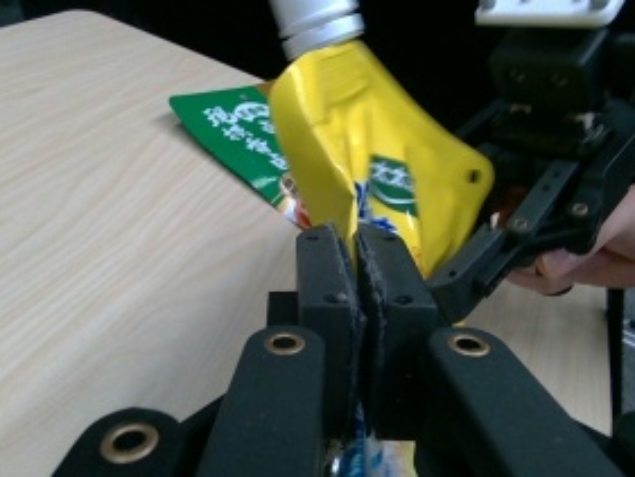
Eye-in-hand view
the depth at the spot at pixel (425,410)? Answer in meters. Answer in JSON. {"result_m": 0.080}
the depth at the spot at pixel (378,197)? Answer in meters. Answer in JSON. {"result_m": 0.157}
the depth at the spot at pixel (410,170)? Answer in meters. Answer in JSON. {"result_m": 0.176}
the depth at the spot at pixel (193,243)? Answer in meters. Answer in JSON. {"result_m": 0.319}
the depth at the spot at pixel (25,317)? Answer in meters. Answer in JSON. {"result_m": 0.251}
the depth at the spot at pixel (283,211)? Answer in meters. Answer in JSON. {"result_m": 0.361}
